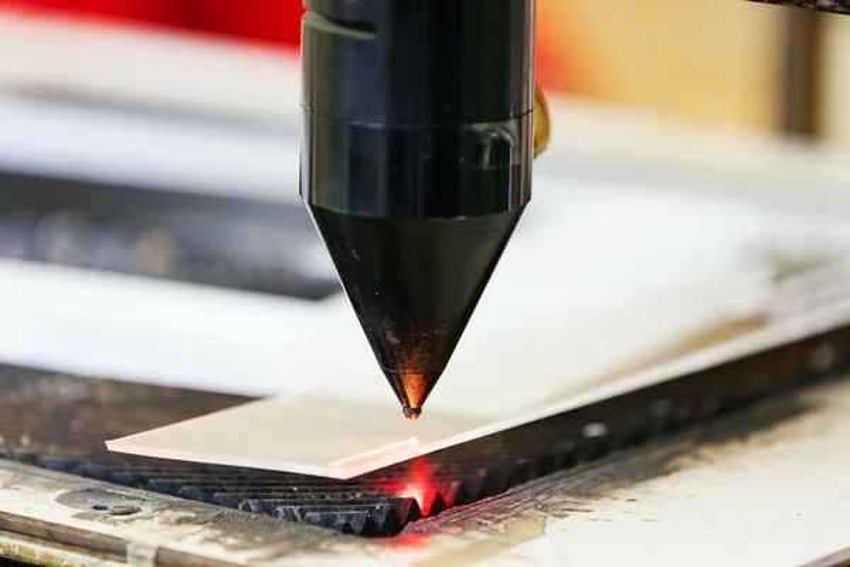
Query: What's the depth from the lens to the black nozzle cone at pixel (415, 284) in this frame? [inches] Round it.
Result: That's 12 in.
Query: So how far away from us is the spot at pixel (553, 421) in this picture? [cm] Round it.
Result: 38 cm, roughly.
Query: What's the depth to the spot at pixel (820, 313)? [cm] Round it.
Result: The depth is 44 cm.
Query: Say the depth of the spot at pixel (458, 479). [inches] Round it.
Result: Depth: 14 in.
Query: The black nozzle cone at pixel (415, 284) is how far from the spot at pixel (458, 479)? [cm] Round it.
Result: They're about 4 cm apart.
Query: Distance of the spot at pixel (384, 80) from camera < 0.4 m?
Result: Yep
